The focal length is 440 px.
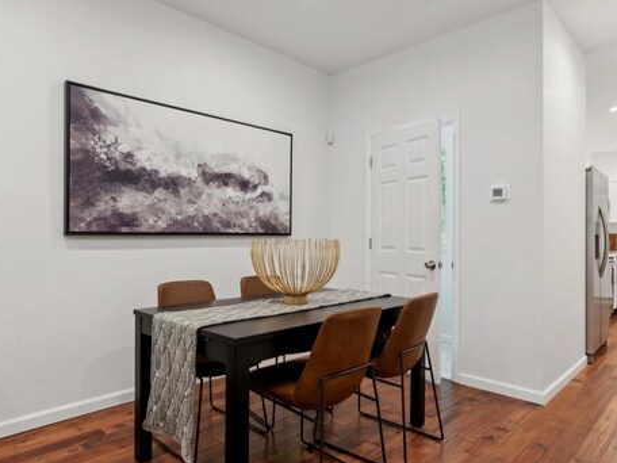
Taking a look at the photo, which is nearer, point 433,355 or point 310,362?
point 310,362

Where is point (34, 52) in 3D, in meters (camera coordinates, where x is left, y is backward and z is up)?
(1.61, -2.54, 1.06)

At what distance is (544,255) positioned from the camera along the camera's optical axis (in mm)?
3105

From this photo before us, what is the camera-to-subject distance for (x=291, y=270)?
2327 mm

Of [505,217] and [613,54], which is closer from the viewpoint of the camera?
[505,217]

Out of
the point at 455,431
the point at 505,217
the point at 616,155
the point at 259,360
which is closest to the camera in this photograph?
the point at 259,360

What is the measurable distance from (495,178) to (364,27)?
1578 millimetres

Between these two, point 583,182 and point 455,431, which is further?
point 583,182

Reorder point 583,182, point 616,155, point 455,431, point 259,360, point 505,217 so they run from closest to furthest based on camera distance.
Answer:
point 259,360 < point 455,431 < point 505,217 < point 583,182 < point 616,155

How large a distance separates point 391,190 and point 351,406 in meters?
1.89

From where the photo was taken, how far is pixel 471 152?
3.48 m

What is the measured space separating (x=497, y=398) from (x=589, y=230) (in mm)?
1879

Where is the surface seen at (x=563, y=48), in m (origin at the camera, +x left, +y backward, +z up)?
(-1.99, -3.50, 1.43)

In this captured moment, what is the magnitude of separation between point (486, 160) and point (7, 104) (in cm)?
321

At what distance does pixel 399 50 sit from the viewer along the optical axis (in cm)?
396

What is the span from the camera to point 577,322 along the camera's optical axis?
3798 millimetres

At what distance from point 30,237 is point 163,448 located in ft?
4.67

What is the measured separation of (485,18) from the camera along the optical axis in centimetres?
340

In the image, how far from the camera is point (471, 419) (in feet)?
9.13

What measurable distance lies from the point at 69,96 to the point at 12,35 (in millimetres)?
413

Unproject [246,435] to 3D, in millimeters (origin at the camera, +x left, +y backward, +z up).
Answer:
(234, -1648, -772)

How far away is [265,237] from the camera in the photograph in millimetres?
3849

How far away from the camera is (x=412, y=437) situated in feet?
8.18
